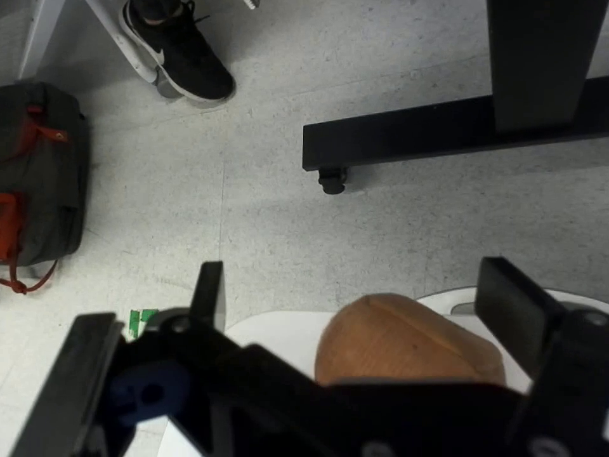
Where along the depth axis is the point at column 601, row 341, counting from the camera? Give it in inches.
It's about 4.4 in away.
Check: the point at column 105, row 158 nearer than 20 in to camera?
no
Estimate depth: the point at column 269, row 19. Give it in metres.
0.923 m from the camera.
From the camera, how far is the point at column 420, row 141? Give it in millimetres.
It's about 679 mm away.
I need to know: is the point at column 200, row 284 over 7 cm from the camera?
yes
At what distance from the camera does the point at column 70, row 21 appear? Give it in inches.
The camera is 46.2 in from the point at column 70, row 21.
